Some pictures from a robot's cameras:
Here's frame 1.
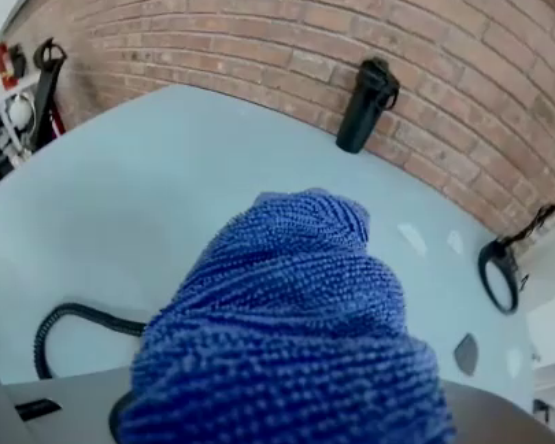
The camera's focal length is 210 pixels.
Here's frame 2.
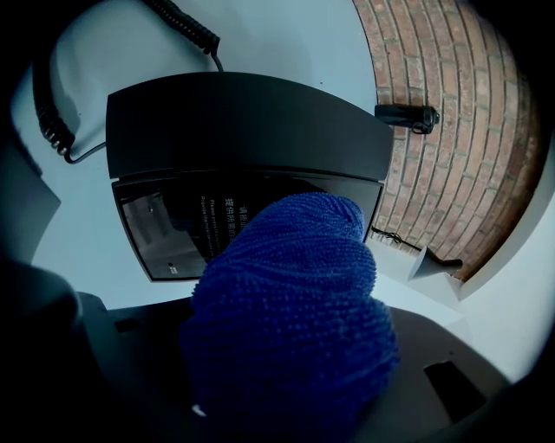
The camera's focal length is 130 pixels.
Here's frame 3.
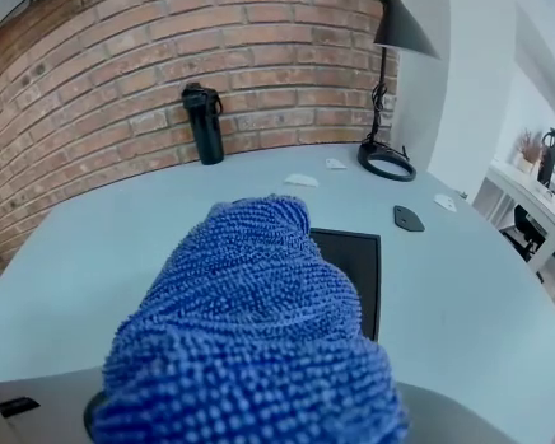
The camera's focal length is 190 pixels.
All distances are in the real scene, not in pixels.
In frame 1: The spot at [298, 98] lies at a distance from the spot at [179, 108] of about three hundred seventeen millimetres.
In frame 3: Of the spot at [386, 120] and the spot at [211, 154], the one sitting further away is the spot at [386, 120].
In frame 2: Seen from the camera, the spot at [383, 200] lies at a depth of five hundred seventeen millimetres.
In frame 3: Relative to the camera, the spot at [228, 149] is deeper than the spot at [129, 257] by three hundred twenty-nine millimetres.
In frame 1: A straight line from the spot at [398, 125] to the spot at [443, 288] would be three hundred seventy-five millimetres long.
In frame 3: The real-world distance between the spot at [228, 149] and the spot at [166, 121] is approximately two hundred one millimetres.
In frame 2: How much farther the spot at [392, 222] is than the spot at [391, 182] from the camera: eighty-four millimetres.
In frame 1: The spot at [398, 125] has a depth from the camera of four hundred thirty-eight millimetres.
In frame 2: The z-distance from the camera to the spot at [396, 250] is five hundred forty-three millimetres.
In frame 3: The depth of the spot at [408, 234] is two hundred eighty-five millimetres.
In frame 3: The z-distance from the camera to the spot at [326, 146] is six hundred five millimetres.
